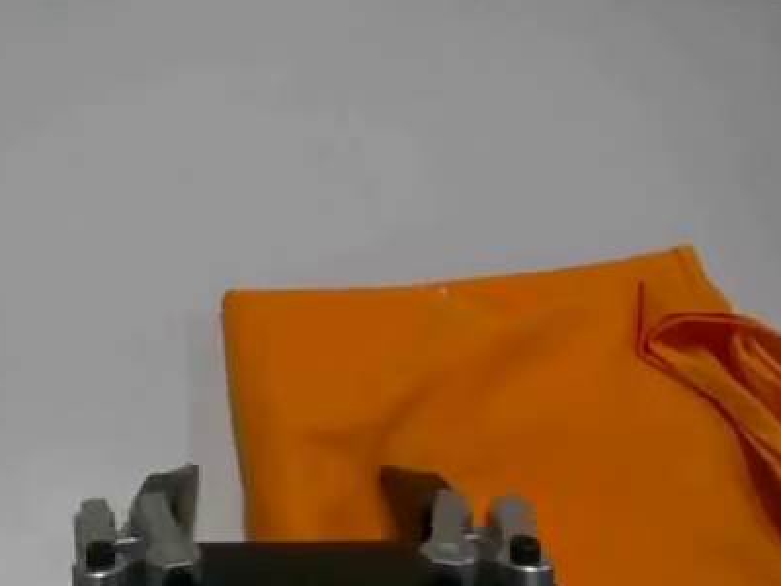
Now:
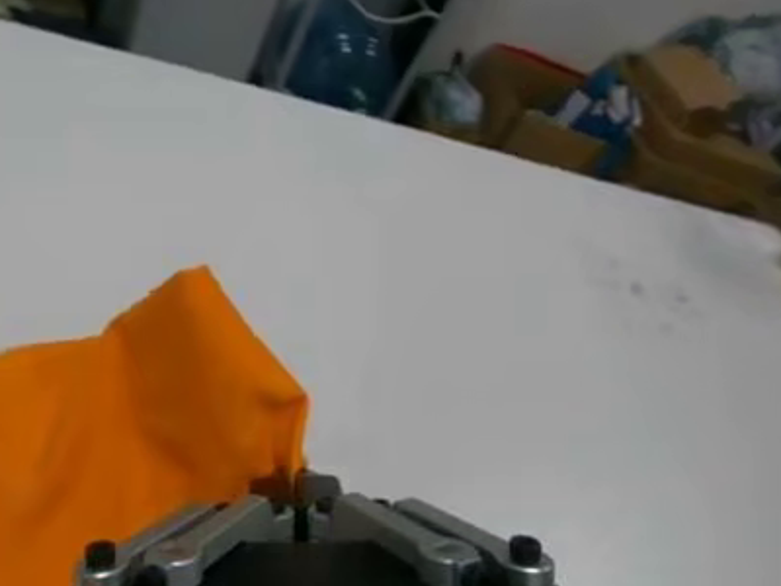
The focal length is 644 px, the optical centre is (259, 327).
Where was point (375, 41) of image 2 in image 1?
out of view
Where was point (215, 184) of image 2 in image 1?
[533, 56]
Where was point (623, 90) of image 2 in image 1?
out of view
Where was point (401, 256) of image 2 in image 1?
[700, 89]
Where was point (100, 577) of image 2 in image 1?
on the gripper
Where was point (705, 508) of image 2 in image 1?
out of view
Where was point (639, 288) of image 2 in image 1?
out of view
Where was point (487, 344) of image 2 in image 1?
out of view
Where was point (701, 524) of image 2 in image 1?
out of view
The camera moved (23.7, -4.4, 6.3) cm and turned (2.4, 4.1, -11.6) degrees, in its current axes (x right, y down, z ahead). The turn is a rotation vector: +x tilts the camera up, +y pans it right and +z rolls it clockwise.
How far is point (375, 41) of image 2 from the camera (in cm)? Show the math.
Same point in image 1: out of view, so can't triangulate
Depth: about 169.3 cm
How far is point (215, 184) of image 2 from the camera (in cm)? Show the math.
Same point in image 1: (533, 56)
Lens distortion: small
With the camera's turn undone = (533, 56) rotated by (-2.4, -4.1, 11.6) degrees = (520, 147)
Parallax in x = 520 - 215 = 305 px
Pixels from centre = 520 - 259 = 261 px
Depth = (focal length * move right - pixels from centre * move ahead) / parallax = (644 * 23.7 - 261 * 6.3) / 305 = (15262.8 - 1644.3) / 305 = 13618.5 / 305 = 44.7 cm
